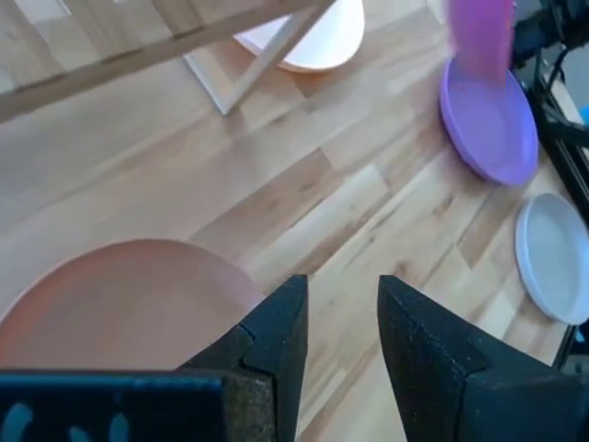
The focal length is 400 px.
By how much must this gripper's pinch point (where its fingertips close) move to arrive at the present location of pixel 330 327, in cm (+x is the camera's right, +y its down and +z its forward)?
(1.7, 7.3, 24.0)

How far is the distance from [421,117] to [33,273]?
422 millimetres

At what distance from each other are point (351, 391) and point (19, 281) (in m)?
0.26

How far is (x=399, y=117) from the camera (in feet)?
1.50

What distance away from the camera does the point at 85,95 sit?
289mm

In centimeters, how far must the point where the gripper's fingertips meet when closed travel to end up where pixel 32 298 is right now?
20.9

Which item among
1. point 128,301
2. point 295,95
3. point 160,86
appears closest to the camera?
point 128,301

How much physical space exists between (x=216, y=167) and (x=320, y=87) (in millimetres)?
151

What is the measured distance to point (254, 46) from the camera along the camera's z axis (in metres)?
0.36

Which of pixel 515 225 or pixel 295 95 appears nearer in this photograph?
pixel 295 95

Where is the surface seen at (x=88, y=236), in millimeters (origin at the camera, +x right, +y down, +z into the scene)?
(-137, 10, 270)

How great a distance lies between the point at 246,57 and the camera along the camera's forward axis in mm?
366

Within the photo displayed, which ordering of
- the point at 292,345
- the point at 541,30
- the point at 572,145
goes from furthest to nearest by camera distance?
the point at 572,145 > the point at 541,30 > the point at 292,345

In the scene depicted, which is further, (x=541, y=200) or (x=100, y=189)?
(x=541, y=200)

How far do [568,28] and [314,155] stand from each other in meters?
0.43

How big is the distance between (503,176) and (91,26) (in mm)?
519

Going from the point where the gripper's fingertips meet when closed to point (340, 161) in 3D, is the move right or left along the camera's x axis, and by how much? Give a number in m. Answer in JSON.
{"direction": "right", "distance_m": 0.031}

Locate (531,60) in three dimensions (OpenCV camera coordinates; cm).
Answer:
(37.1, -25.0, 60.1)

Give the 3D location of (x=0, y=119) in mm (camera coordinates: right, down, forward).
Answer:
(-89, -31, 124)

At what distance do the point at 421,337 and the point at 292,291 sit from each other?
0.101 feet

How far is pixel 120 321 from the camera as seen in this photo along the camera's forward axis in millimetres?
268

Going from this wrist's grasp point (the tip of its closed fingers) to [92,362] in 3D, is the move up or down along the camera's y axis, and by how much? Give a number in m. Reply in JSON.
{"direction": "down", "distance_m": 0.070}

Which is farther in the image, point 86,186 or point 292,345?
point 86,186

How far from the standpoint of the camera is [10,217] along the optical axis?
0.824 feet

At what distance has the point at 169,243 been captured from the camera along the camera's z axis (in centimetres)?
28.2

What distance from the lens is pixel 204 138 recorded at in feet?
1.08

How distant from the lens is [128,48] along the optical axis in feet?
0.44
